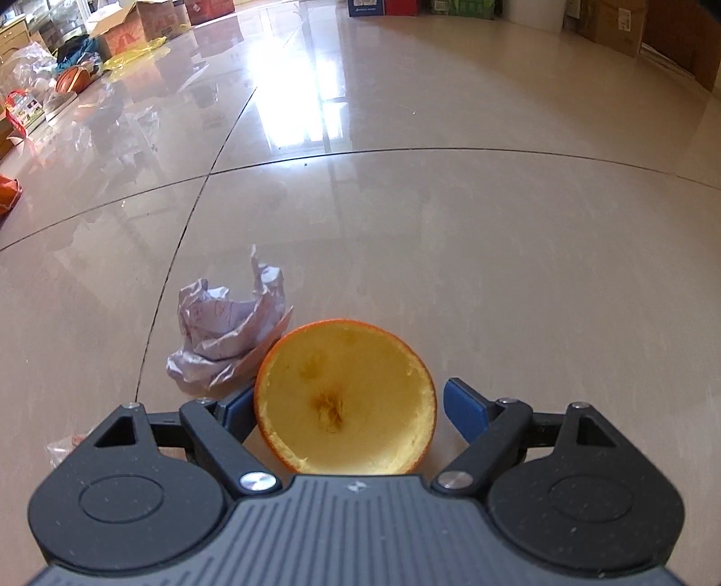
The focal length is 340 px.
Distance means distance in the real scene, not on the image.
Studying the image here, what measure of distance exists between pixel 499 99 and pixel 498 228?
0.25m

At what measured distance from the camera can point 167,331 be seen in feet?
0.66

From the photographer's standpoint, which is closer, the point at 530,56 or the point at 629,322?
the point at 629,322

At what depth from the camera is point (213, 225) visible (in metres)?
0.26

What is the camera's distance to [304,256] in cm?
22.7

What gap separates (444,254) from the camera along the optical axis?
218 millimetres

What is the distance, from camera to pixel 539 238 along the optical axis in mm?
220

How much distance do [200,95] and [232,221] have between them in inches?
15.05

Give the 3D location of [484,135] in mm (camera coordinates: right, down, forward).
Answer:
(131, -171, 299)

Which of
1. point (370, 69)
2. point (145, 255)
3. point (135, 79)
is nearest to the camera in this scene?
point (145, 255)

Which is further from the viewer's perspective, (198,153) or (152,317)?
(198,153)

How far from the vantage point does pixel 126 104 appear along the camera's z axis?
21.48 inches

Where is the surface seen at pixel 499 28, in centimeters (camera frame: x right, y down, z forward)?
(38.7, -73.9, 62.4)

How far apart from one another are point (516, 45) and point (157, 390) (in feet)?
2.82

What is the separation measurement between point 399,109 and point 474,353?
0.961 ft

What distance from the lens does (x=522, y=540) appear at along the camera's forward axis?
1.59 inches

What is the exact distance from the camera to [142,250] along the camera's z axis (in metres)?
0.25
